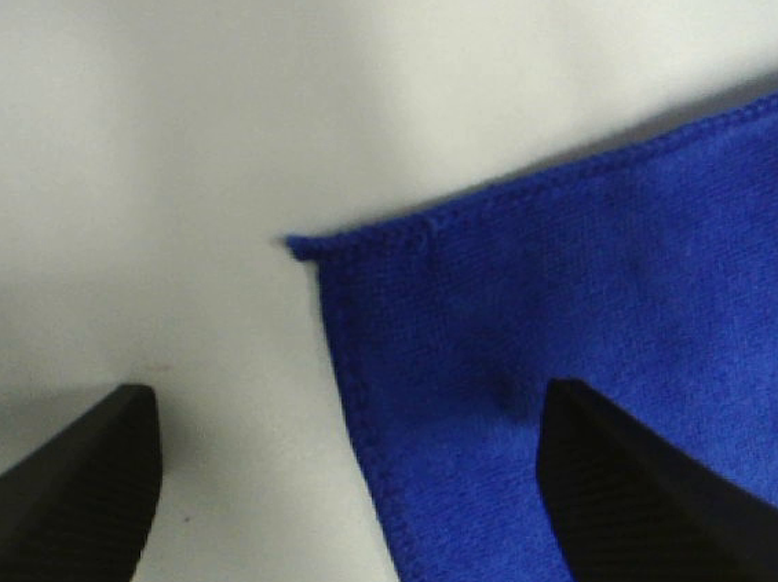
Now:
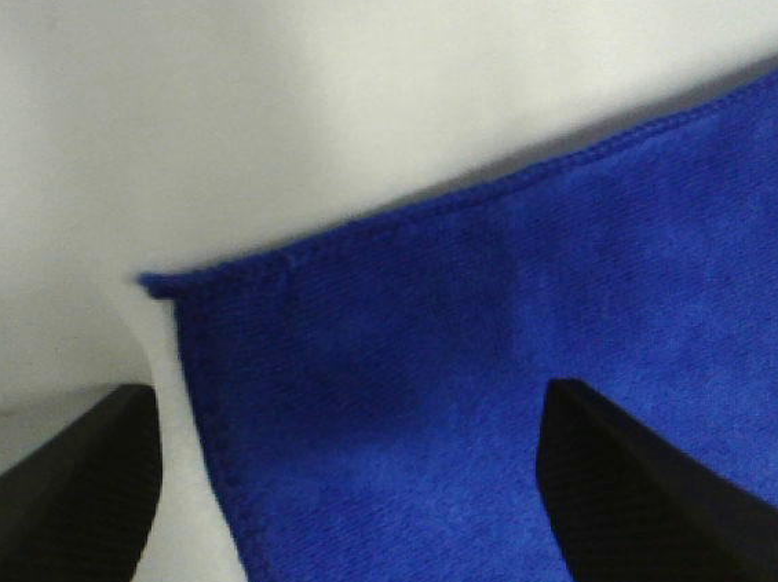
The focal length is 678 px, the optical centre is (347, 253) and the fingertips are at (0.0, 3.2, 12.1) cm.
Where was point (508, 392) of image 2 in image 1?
[649, 365]
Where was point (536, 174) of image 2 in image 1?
[689, 134]
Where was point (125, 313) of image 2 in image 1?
[263, 275]
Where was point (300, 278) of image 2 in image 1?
[442, 242]
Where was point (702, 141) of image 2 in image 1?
out of view
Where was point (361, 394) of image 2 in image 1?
[501, 359]
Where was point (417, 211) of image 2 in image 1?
[560, 174]
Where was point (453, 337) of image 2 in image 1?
[594, 306]
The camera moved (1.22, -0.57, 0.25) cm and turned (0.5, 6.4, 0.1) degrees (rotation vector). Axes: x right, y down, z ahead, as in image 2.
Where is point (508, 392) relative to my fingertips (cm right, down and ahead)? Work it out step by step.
Same point in image 1: (649, 365)
Lens distortion: small
Corrected for the turn = (649, 365) rotated by (-0.5, -6.4, -0.1) degrees = (563, 366)
Shift in x = 563 − 508 = 55 px
Pixels from centre = 563 − 347 = 216 px
Depth = (focal length × move right − pixels from centre × move ahead) / shift = (678 × 1.22 − 216 × 0.25) / 55 = (827.16 − 54) / 55 = 773.16 / 55 = 14.1 cm
Right of the camera = (x − centre x) × depth / focal length = (508 − 347) × 14.1 / 678 = 3.3 cm
Down from the camera = (y − centre y) × depth / focal length = (392 − 253) × 14.1 / 678 = 2.9 cm
Offset = (right, down, depth) − fingertips = (3.3, 2.9, 14.1) − (0.0, 3.2, 12.1) = (3.3, -0.3, 2.0) cm
Between the fingers? no
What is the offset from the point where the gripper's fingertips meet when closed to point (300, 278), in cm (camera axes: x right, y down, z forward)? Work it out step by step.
Same point in image 1: (442, 242)
Lens distortion: small
Corrected for the turn = (442, 242) rotated by (-0.5, -6.4, -0.1) degrees = (366, 248)
Shift in x = 366 − 300 = 66 px
Pixels from centre = 366 − 347 = 19 px
Depth = (focal length × move right − pixels from centre × move ahead) / shift = (678 × 1.22 − 19 × 0.25) / 66 = (827.16 − 4.75) / 66 = 822.41 / 66 = 12.5 cm
Right of the camera = (x − centre x) × depth / focal length = (300 − 347) × 12.5 / 678 = -0.9 cm
Down from the camera = (y − centre y) × depth / focal length = (278 − 253) × 12.5 / 678 = 0.5 cm
Offset = (right, down, depth) − fingertips = (-0.9, 0.5, 12.5) − (0.0, 3.2, 12.1) = (-0.9, -2.7, 0.4) cm
Between the fingers? no
